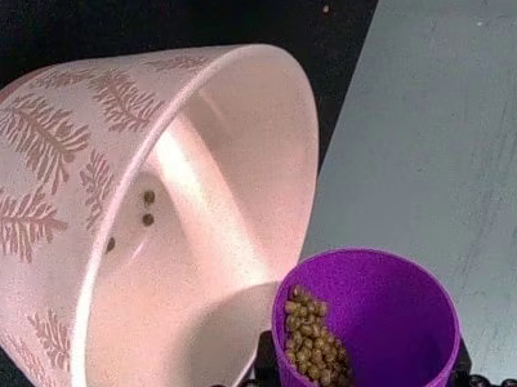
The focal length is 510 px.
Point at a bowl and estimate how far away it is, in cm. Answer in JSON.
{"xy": [41, 186], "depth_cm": 12.6}
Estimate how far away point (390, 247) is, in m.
0.74
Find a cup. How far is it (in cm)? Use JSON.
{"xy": [361, 348], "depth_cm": 16.6}
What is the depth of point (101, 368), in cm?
17.6
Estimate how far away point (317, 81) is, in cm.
41.2
